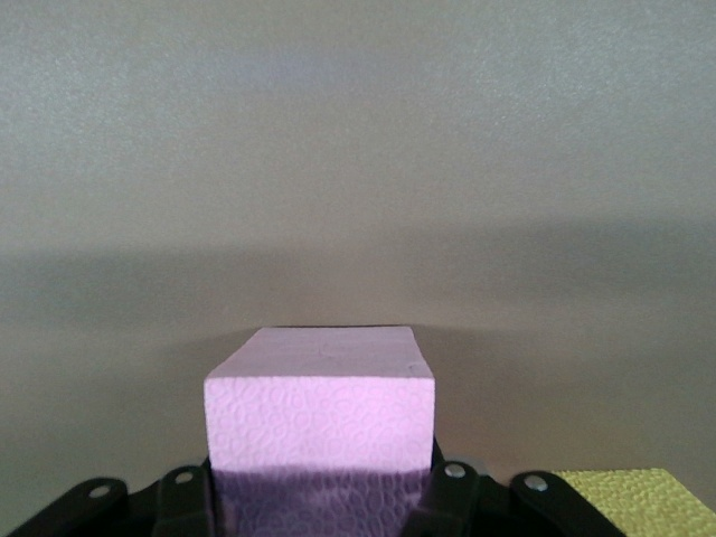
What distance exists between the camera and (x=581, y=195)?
166 millimetres

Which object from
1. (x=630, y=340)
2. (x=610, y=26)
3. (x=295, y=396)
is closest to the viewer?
(x=295, y=396)

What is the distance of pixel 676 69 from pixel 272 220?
0.159m

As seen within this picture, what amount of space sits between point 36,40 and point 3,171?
5.1 centimetres

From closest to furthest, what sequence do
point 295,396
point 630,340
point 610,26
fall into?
point 295,396
point 610,26
point 630,340

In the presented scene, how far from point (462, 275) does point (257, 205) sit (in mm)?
85

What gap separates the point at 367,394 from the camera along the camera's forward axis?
10.6 centimetres

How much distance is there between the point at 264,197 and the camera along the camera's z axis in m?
0.167

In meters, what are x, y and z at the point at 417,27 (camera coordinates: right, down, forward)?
(0.020, -0.087, 0.154)

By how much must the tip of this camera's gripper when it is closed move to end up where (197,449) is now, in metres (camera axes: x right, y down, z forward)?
(-0.062, 0.020, 0.028)

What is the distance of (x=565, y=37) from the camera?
154 mm

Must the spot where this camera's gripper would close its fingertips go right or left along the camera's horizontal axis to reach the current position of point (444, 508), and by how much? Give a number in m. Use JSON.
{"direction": "right", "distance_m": 0.029}

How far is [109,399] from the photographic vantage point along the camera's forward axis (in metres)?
0.187

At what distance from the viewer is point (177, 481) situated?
4.33 inches

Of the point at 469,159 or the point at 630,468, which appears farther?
the point at 630,468

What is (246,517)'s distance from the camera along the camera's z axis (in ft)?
0.370

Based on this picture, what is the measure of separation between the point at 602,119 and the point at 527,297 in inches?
2.85

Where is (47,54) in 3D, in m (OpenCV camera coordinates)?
(-0.115, -0.079, 0.157)

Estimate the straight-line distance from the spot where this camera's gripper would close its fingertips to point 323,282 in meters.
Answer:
0.056

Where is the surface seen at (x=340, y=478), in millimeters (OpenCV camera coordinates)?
(-5, 53, 110)

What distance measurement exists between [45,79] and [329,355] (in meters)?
0.148

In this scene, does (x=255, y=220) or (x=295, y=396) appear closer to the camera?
(x=295, y=396)

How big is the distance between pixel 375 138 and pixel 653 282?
0.413ft

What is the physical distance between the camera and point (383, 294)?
0.175 meters

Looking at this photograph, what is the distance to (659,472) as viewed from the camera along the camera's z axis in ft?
0.618

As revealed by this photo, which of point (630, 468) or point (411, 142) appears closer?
point (411, 142)

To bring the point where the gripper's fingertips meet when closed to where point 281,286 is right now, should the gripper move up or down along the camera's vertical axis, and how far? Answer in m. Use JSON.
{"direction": "up", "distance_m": 0.053}
